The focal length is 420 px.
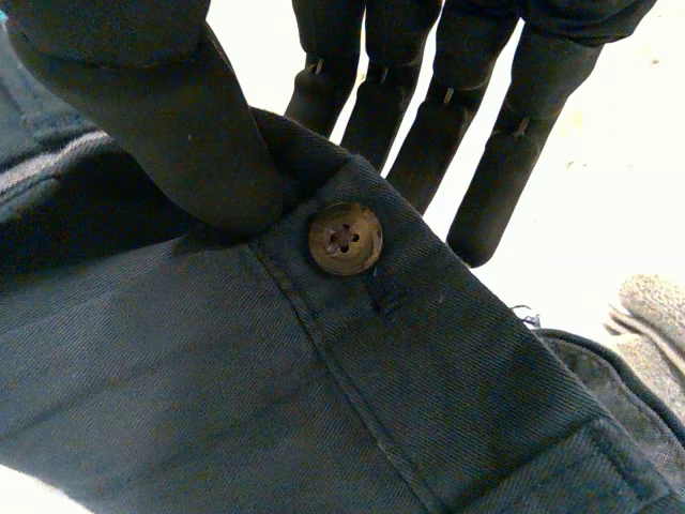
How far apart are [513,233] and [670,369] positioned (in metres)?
0.39

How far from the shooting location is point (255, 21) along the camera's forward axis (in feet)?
2.06

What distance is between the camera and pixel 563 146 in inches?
22.60

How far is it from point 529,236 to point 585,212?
0.08m

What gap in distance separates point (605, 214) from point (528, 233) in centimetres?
10.3

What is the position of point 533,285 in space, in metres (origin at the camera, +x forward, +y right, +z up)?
(0.626, 0.290, -0.047)

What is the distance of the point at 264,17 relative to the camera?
625mm

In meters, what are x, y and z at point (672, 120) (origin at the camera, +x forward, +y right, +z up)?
(0.530, 0.424, 0.169)

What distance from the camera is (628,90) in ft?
1.75

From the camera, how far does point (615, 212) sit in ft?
1.90

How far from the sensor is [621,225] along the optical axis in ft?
1.91

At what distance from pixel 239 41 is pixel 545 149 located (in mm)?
479

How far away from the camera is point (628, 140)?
0.55m

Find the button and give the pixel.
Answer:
(345,239)

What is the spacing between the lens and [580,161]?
573mm
